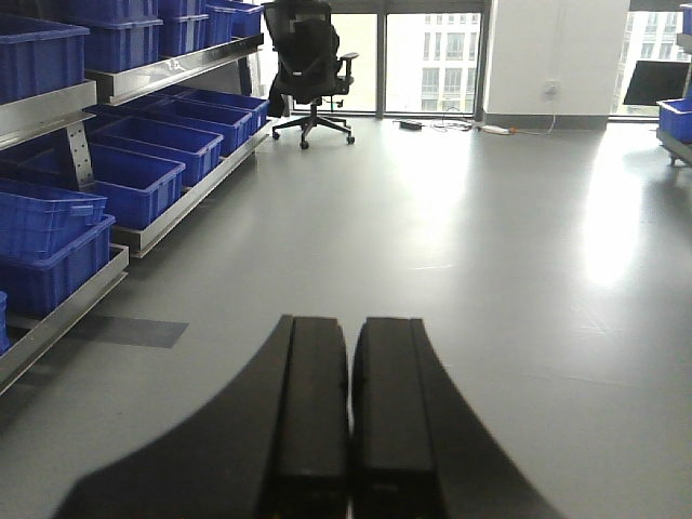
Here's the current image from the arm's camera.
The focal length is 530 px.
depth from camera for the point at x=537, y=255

85.9 inches.

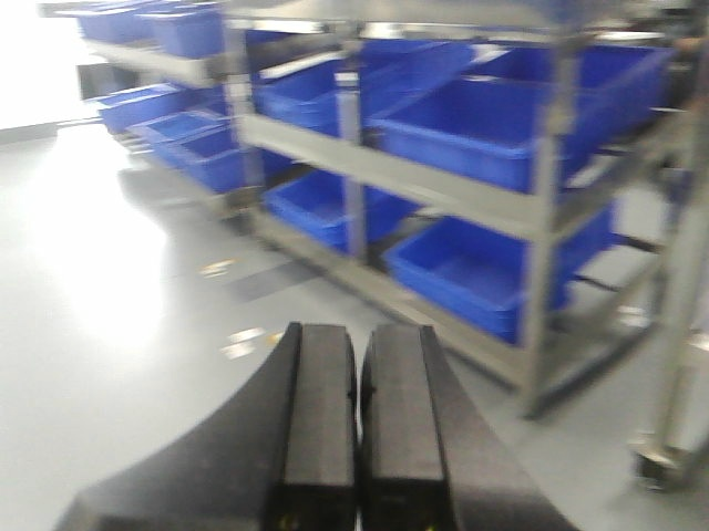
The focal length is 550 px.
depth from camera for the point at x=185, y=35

78.3 inches.

